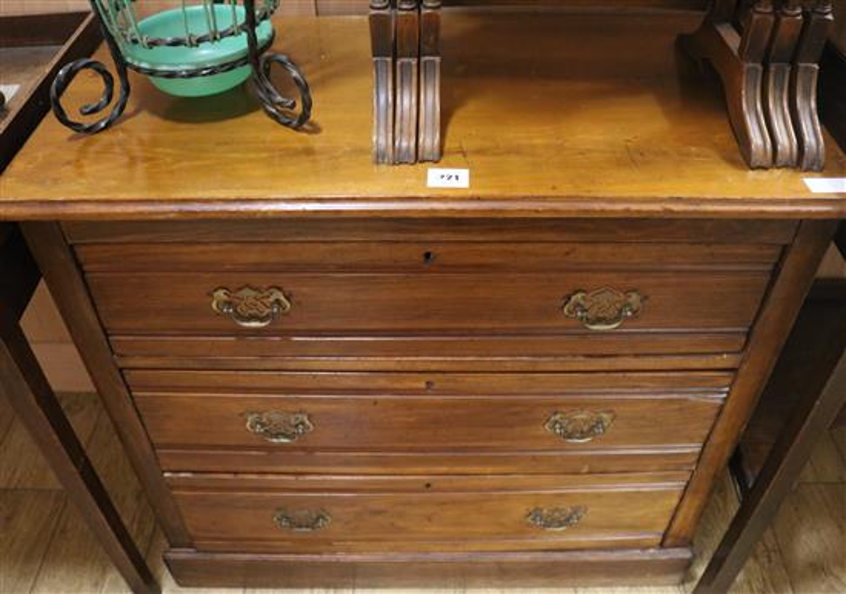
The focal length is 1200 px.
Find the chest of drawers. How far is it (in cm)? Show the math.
Pixel: (436, 385)
Edges: (128, 391), (756, 379)
Apparent span = √((756 − 128)² + (391 − 379)²) = 628 px
Actual span ≈ 81.2 cm
Depth = focal length × actual span / apparent span = 1200 × 81.2 / 628 = 155.2 cm
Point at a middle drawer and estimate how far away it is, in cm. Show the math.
Pixel: (425, 417)
Edges: (143, 417), (716, 413)
Apparent span = √((716 − 143)² + (417 − 413)²) = 573 px
Actual span ≈ 76.1 cm
Depth = focal length × actual span / apparent span = 1200 × 76.1 / 573 = 159.4 cm
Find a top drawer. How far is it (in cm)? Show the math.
Pixel: (425, 303)
Edges: (97, 303), (762, 294)
Apparent span = √((762 − 97)² + (303 − 294)²) = 665 px
Actual span ≈ 80.5 cm
Depth = focal length × actual span / apparent span = 1200 × 80.5 / 665 = 145.3 cm
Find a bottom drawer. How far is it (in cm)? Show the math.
Pixel: (428, 510)
Edges: (183, 514), (672, 510)
Apparent span = √((672 − 183)² + (514 − 510)²) = 489 px
Actual span ≈ 71.4 cm
Depth = focal length × actual span / apparent span = 1200 × 71.4 / 489 = 175.2 cm
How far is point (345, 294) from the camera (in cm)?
144.0
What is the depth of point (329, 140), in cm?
141.2
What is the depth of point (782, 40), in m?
1.373
